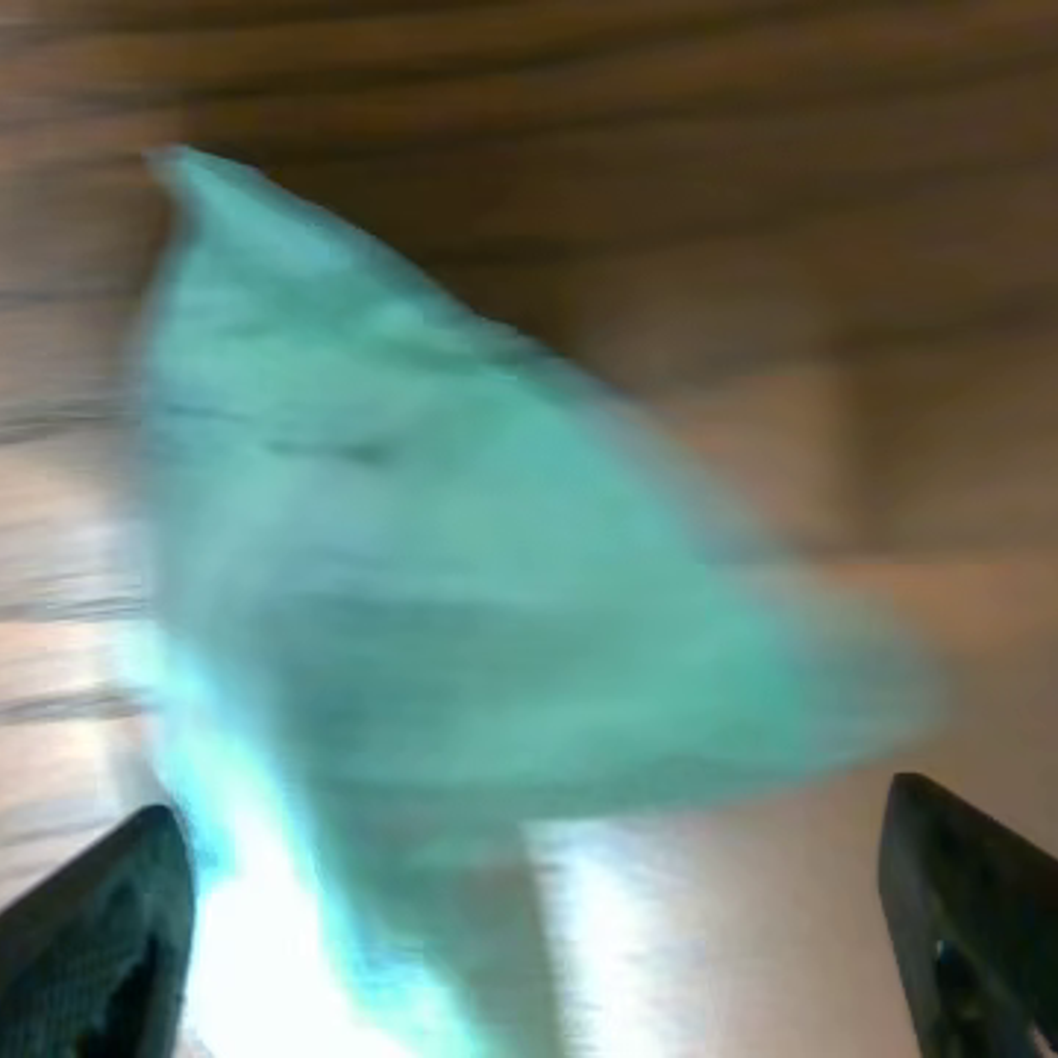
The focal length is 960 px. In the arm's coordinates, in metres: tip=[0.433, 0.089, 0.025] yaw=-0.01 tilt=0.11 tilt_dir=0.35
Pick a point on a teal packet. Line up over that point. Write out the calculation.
Teal packet: pixel (454, 656)
Spot straight below the gripper: (483, 687)
Error right in the image ≈ -0.004 m
Error up in the image ≈ 0.005 m
Image right, in the arm's axes = (cos(yaw), sin(yaw)) = (cos(-0.01), sin(-0.01)) = (1.000, -0.010)
Image up, in the arm's axes = (-sin(yaw), cos(yaw)) = (0.010, 1.000)
Move = error right × image right + error up × image up = -0.004 × (1.000, -0.010) + 0.005 × (0.010, 1.000) = (-0.004, 0.005) m
New position = tip + move = (0.433, 0.089) + (-0.004, 0.005) = (0.429, 0.094) m
Distance to move = √((-0.004)² + 0.005²) = 0.006 m
Lined up before the move (within 0.02 m)? 0.006 < 0.02, so yes
